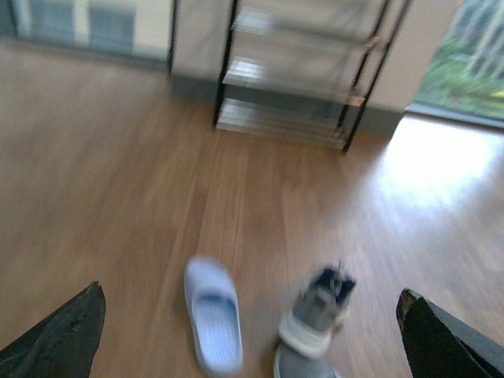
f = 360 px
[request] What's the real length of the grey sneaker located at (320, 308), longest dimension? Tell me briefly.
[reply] The estimate for the length of the grey sneaker located at (320, 308) is 15.4 cm.
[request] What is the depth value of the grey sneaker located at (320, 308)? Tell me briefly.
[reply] The camera sees the grey sneaker located at (320, 308) at a depth of 58.7 cm.
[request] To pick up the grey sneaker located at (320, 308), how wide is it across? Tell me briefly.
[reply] The width across the grey sneaker located at (320, 308) works out to 8.0 cm.
